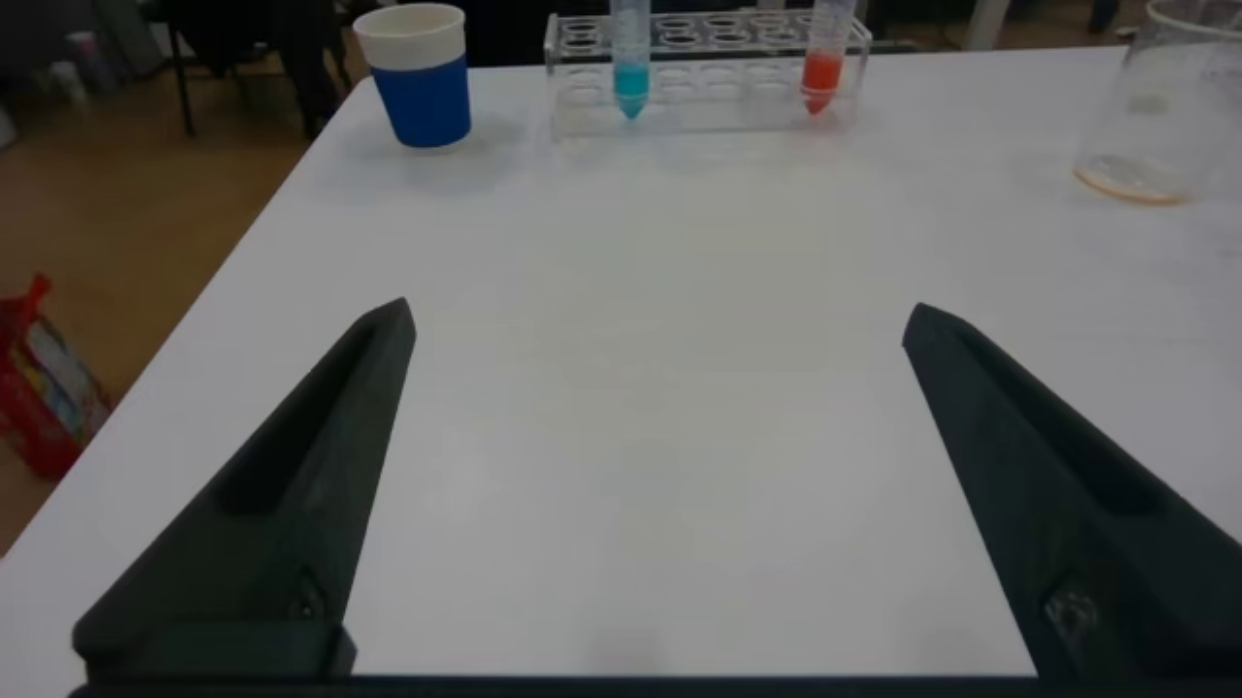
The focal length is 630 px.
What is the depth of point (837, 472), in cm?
26.3
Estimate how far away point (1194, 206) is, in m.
0.404
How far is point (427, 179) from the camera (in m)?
0.455
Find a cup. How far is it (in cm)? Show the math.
Location: (412, 35)
Endpoints: (374, 79), (467, 74)
Size in the image = √((467 - 374)² + (79 - 74)²) = 93 px
Physical size ≈ 6.5 cm
Depth = focal length × physical size / size in the image = 630 × 6.5 / 93 = 44.0 cm
